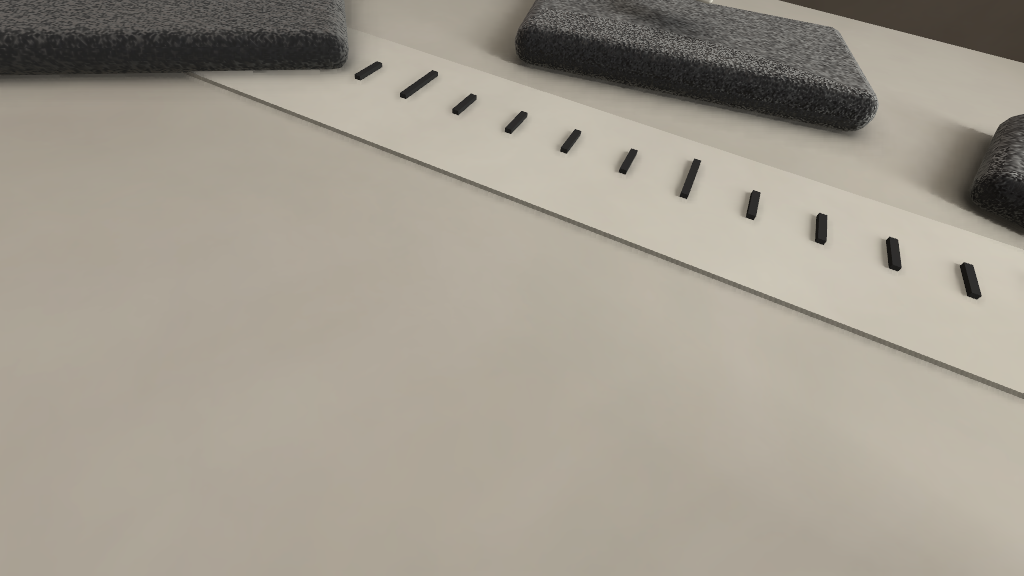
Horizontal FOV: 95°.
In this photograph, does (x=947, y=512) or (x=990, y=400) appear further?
(x=990, y=400)

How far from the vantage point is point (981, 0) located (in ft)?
6.790

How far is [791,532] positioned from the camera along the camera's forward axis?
0.218m

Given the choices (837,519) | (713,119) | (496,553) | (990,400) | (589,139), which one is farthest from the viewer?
(713,119)

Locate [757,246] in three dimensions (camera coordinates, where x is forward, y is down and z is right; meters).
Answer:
(0.340, -0.030, 0.176)

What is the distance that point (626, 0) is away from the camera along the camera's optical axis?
21.33 inches

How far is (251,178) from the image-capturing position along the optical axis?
0.338m

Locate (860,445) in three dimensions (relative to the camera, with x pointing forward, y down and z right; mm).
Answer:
(250, 83, 183)

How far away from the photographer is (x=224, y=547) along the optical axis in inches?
7.52

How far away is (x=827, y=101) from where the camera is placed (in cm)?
44.8

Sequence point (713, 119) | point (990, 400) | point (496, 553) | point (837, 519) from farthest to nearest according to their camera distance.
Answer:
1. point (713, 119)
2. point (990, 400)
3. point (837, 519)
4. point (496, 553)

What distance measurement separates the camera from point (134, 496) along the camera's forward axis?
19.9 centimetres

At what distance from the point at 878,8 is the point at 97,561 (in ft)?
10.229

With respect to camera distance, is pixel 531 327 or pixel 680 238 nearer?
pixel 531 327

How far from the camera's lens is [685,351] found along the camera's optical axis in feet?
0.912

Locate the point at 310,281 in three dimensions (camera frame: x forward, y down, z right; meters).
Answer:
(0.283, -0.004, -0.120)

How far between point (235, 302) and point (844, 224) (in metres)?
0.429

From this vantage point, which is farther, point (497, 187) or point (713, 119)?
point (713, 119)

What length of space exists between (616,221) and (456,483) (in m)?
0.211

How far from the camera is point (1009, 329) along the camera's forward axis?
12.28 inches

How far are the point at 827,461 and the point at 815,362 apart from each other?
63 mm

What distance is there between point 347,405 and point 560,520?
0.115 metres

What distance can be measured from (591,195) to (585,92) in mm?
169
